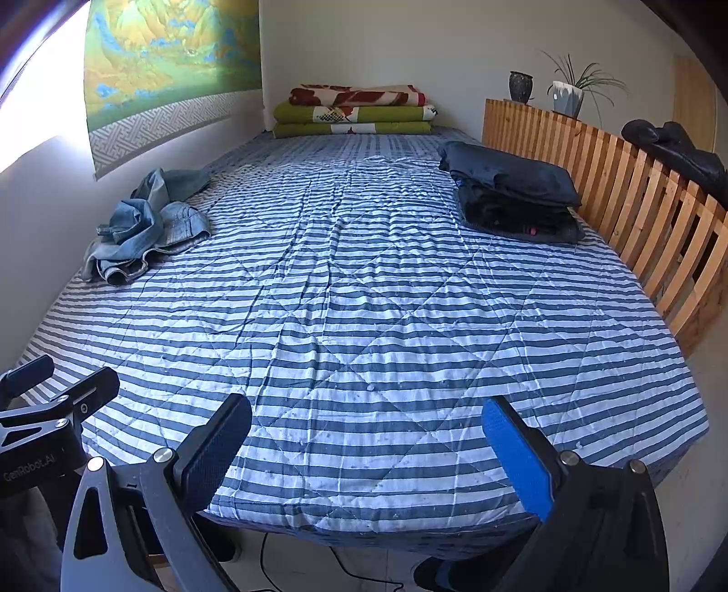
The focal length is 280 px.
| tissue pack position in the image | no tissue pack in this image |
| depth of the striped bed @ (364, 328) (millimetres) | 308 |
